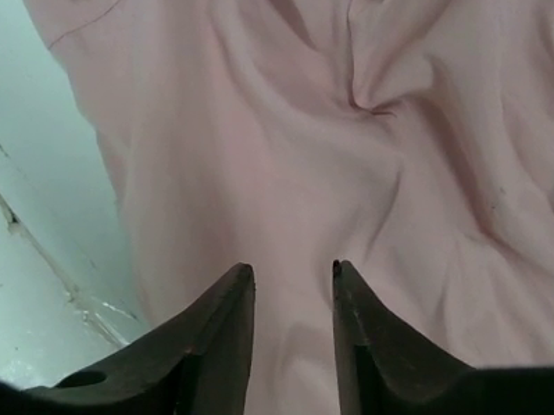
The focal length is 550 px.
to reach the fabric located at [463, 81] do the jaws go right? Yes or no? yes
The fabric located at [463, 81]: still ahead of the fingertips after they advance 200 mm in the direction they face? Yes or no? no
